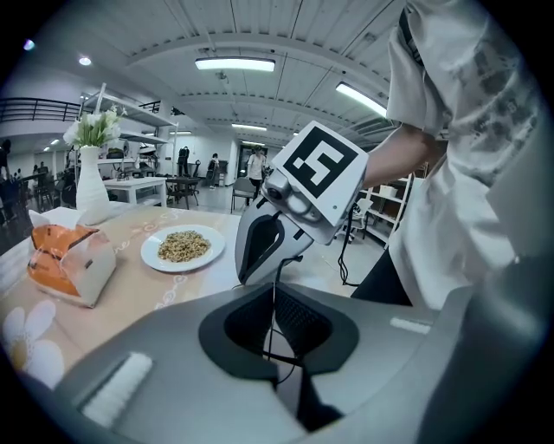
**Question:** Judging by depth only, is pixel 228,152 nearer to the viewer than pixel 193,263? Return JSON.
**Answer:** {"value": false}

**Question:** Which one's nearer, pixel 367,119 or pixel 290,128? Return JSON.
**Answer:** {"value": "pixel 367,119"}

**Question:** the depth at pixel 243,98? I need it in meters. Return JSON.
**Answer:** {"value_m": 2.56}

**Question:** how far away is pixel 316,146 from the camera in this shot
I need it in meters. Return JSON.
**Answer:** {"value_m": 0.11}

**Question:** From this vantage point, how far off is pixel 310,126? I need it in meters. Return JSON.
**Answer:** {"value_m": 0.11}

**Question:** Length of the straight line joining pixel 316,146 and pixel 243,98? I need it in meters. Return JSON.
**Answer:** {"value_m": 3.94}

